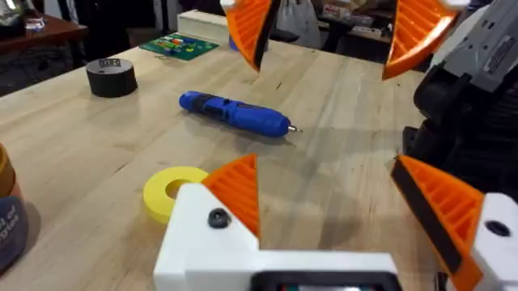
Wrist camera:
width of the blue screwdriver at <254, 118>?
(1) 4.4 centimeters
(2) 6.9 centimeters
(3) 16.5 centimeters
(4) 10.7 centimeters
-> 1
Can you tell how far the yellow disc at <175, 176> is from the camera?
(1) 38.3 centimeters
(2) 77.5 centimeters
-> 1
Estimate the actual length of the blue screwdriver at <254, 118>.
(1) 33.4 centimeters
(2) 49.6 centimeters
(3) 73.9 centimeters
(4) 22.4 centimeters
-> 4
